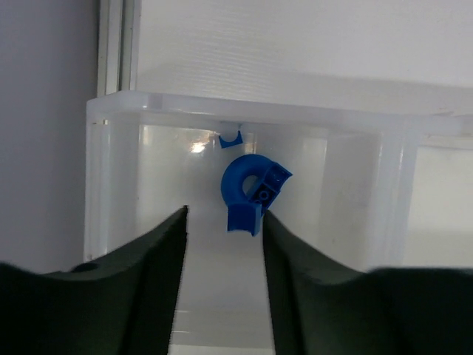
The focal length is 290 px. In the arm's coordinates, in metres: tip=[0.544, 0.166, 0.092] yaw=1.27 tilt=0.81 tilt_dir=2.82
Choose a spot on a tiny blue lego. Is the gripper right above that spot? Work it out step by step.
Tiny blue lego: at (247, 207)
Spot straight below the gripper: (226, 198)
Offset right in the picture ≈ 0.014 m
Offset up in the picture ≈ -0.005 m
Picture right, in the arm's axes = (cos(yaw), sin(yaw)) = (cos(1.27), sin(1.27)) = (0.296, 0.955)
Picture up, in the arm's axes = (-sin(yaw), cos(yaw)) = (-0.955, 0.296)
Move = offset right × picture right + offset up × picture up = 0.014 × (0.296, 0.955) + (-0.005) × (-0.955, 0.296) = (0.009, 0.012) m
Target = tip + move = (0.544, 0.166) + (0.009, 0.012) = (0.553, 0.178) m
Distance to move = √(0.009² + 0.012²) = 0.015 m
Lined up (within 0.02 m)? 0.015 < 0.02, so yes
